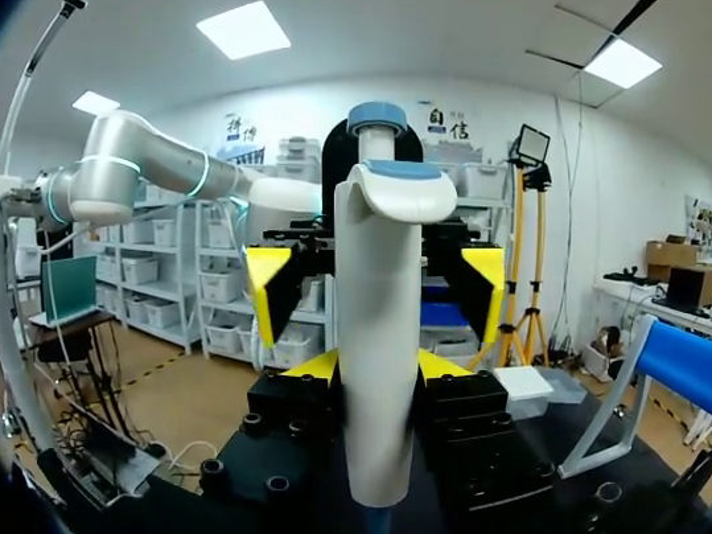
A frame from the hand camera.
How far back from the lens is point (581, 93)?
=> approx. 64.3 in
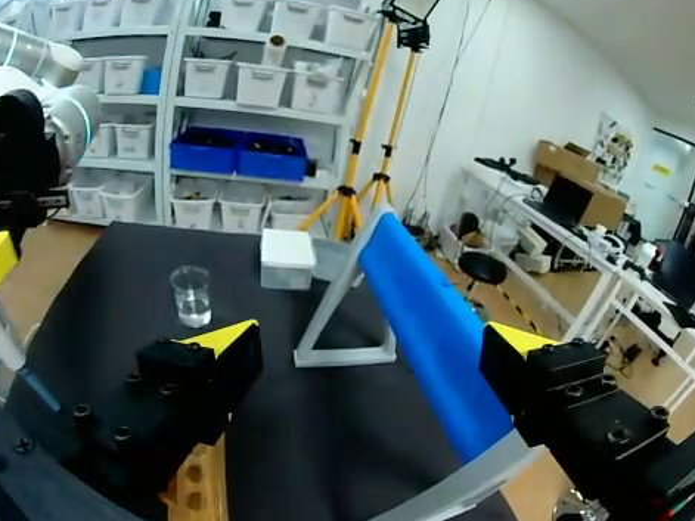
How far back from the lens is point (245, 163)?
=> approx. 65.8 in
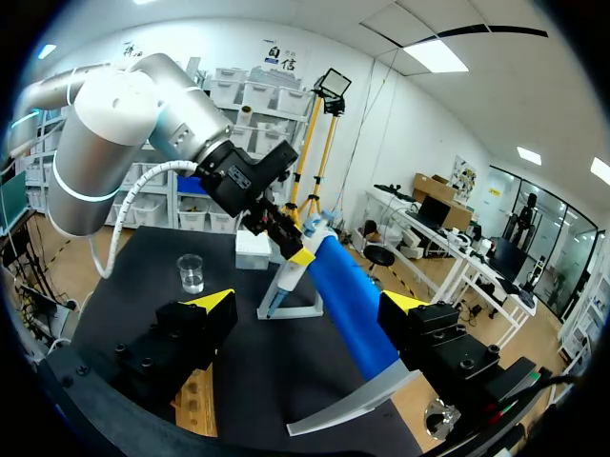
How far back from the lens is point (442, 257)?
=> approx. 118.0 in
